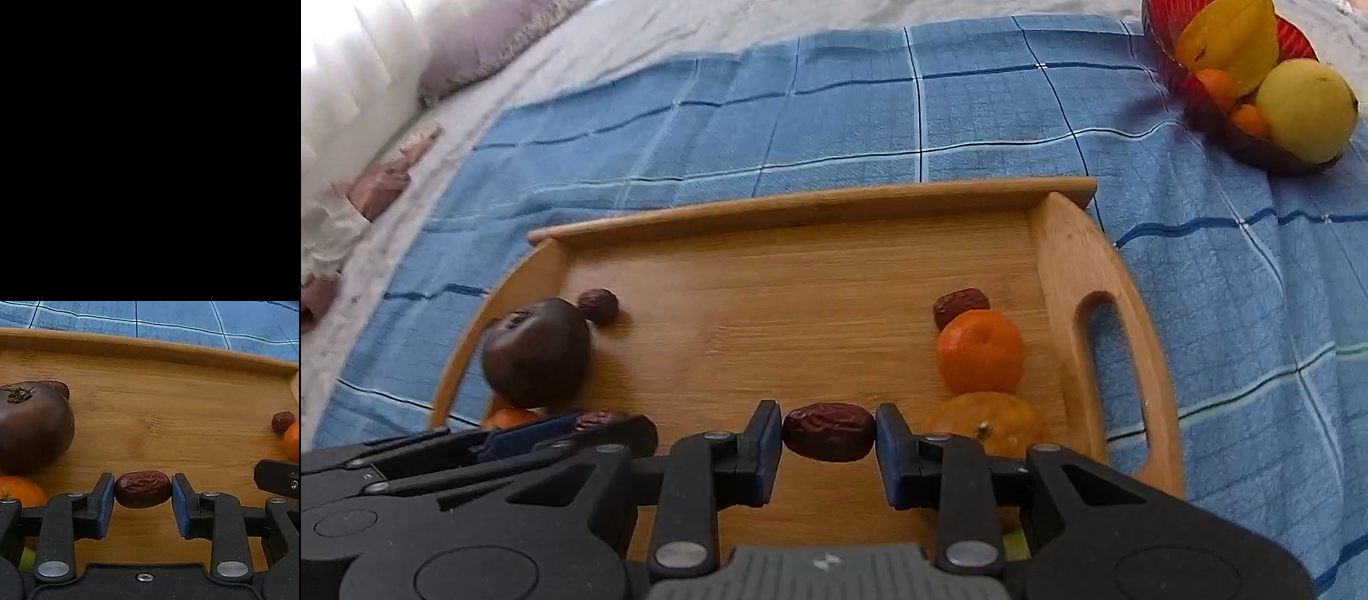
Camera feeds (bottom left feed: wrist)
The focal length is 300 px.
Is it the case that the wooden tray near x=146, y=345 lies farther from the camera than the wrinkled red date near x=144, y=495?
Yes

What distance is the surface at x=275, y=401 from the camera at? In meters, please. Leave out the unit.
0.284

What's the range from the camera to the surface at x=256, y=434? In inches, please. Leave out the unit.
10.0

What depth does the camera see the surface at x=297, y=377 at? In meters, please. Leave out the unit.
0.306

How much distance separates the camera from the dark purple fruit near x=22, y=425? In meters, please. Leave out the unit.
0.154

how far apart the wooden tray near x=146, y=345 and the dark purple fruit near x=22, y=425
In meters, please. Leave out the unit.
0.150

